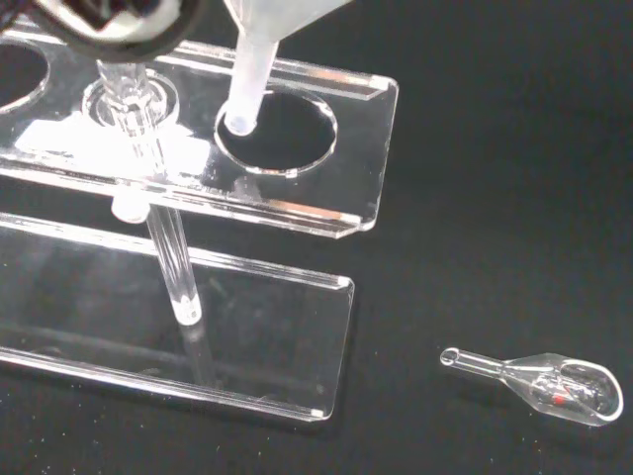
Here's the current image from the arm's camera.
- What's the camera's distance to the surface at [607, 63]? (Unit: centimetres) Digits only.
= 53.7
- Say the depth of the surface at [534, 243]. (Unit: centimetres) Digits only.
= 42.9
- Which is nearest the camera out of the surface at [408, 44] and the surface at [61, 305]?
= surface at [61, 305]
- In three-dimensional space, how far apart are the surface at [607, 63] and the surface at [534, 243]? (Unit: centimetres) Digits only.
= 21.7
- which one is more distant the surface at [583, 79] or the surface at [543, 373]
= surface at [583, 79]
